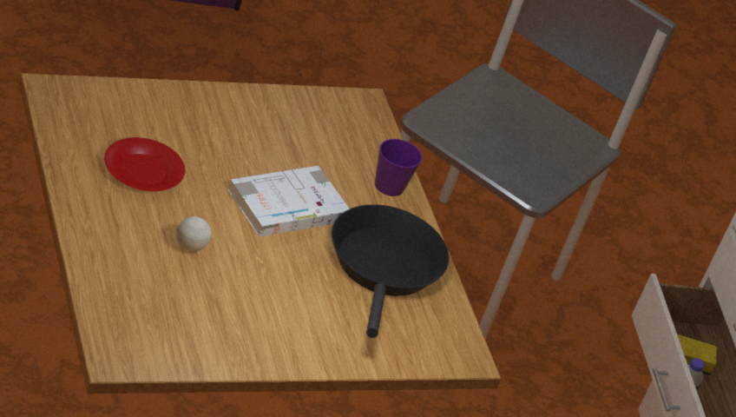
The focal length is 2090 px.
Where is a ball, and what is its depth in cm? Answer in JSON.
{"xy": [193, 234], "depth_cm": 396.0}
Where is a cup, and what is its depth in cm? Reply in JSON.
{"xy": [396, 166], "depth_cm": 422.5}
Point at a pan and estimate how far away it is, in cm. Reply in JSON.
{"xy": [388, 253], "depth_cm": 414.7}
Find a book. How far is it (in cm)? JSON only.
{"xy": [287, 200], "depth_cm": 414.9}
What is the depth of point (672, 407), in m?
4.65
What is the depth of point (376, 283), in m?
4.01
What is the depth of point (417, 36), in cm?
623.1
